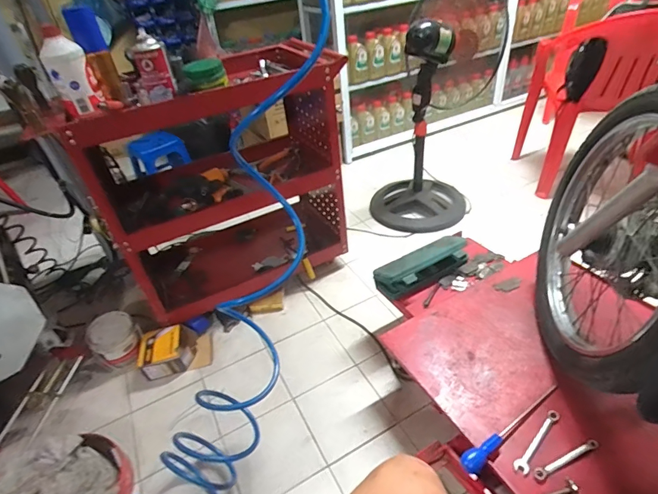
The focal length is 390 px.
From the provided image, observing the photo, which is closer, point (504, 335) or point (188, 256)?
point (504, 335)

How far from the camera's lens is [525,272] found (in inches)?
41.91

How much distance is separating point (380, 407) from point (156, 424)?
0.576 metres

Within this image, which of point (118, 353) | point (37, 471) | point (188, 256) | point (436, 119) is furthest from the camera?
point (436, 119)

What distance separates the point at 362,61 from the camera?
171.6 centimetres

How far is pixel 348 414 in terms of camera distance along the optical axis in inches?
39.02

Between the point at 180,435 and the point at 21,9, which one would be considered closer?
the point at 180,435

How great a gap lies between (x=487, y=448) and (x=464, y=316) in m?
0.341

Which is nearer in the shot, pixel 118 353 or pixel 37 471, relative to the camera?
pixel 37 471

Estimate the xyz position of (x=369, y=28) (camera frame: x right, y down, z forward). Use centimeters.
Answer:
(17.1, -92.7, 166.1)

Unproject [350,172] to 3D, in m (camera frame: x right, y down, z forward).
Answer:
(0.110, -0.390, 2.042)

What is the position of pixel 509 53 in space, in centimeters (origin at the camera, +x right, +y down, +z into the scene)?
(93.1, -99.8, 201.4)

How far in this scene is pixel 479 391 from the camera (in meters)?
0.828

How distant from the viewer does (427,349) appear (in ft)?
3.002

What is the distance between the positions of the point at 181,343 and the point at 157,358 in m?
0.081

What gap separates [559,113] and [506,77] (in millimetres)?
796

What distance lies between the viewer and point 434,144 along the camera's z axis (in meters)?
1.977

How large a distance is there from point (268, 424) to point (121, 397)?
44.1 centimetres

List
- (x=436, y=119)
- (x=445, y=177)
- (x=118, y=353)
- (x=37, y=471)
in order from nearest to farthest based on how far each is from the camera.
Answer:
1. (x=37, y=471)
2. (x=118, y=353)
3. (x=445, y=177)
4. (x=436, y=119)

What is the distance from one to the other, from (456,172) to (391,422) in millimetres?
1244

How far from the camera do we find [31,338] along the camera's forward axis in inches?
34.67

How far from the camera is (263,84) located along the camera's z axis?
1036 millimetres

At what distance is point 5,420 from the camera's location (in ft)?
2.944
